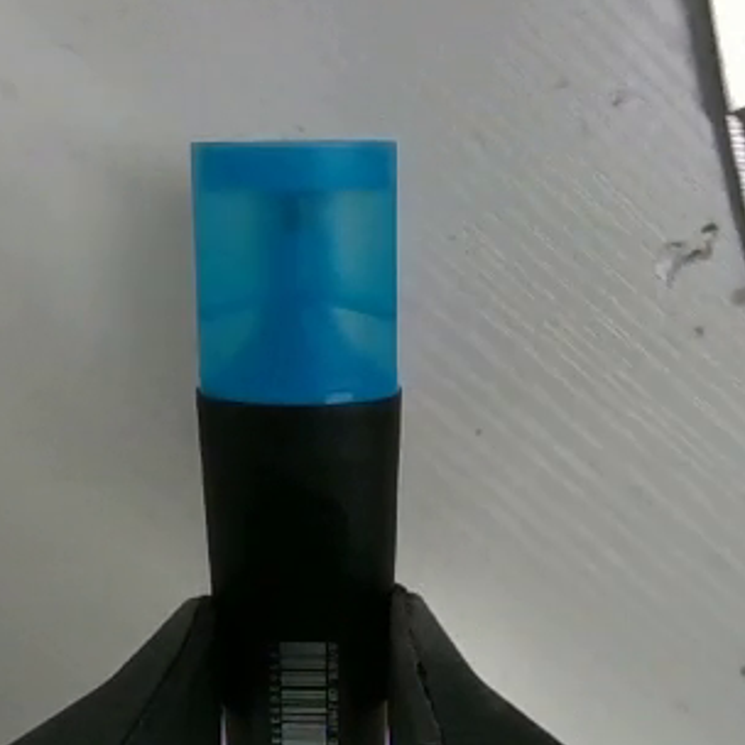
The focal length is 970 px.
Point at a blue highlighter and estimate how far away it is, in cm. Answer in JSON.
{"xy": [292, 216], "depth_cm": 11.8}
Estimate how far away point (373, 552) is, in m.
0.135
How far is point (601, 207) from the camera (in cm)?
15.4
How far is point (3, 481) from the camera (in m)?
0.172
